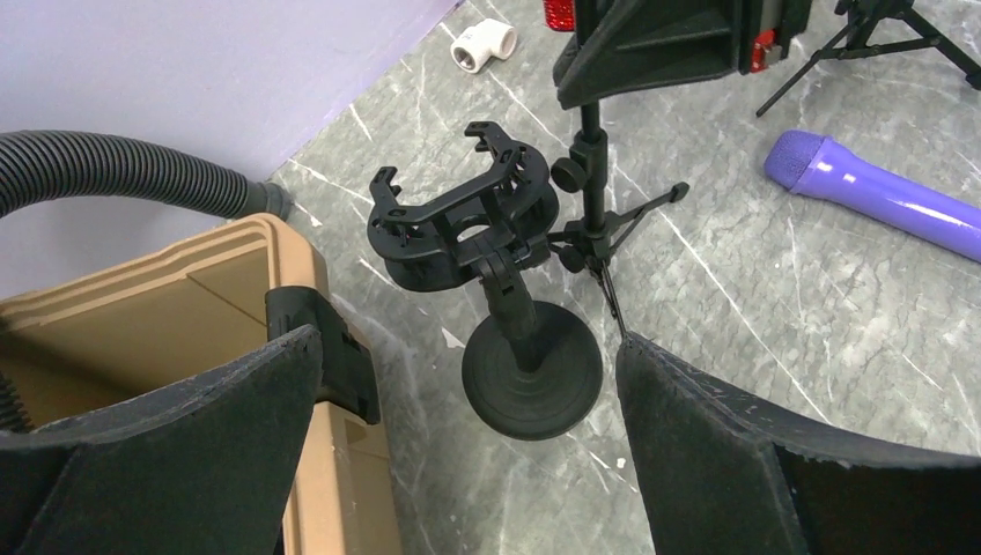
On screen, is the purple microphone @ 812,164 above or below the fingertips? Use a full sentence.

In the photo, the purple microphone @ 812,164 is above the fingertips.

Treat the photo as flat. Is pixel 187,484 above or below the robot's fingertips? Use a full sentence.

Pixel 187,484 appears below the robot's fingertips in the photo.

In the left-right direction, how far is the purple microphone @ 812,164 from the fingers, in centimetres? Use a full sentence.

With respect to the gripper tips, the lateral displacement of the purple microphone @ 812,164 is 25.5 cm right.

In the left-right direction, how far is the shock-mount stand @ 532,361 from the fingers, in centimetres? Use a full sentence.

With respect to the gripper tips, the lateral displacement of the shock-mount stand @ 532,361 is 3.7 cm right.

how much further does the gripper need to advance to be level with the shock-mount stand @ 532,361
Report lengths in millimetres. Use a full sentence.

Ignoring sideways offset, the shock-mount stand @ 532,361 is ahead of the fingertips along the gripper's pointing direction by 109 mm.

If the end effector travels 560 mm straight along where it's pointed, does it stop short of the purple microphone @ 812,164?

nope

